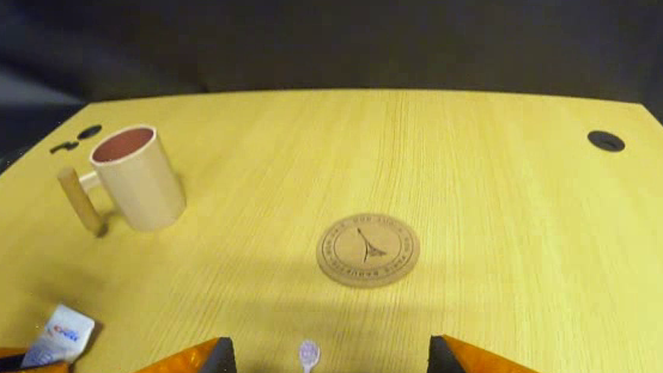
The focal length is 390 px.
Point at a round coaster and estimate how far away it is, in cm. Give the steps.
Location: (368, 248)
Endpoints: (317, 250), (418, 250)
Size in the image = 418 - 317 = 101 px
Physical size ≈ 8.7 cm
Distance = focal length * physical size / size in the image = 390 * 8.7 / 101 = 33.6 cm
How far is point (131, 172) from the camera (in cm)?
33.5
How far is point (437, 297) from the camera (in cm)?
27.5
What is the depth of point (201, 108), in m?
0.607
